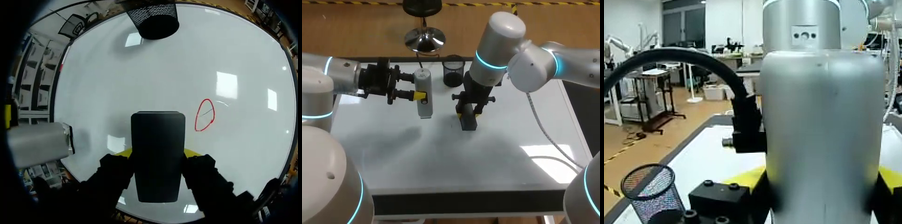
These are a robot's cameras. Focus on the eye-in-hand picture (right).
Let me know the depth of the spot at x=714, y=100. Approx. 4.13 metres.
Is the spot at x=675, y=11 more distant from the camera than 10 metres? No.
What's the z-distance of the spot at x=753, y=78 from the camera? Approx. 1.86 metres.
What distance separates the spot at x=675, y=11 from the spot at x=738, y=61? Approx. 3.11 metres.
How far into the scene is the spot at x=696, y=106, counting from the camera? Approx. 3.85 metres.
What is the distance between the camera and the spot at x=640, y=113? Approx. 2.75 metres.
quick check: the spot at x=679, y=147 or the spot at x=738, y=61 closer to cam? The spot at x=679, y=147.
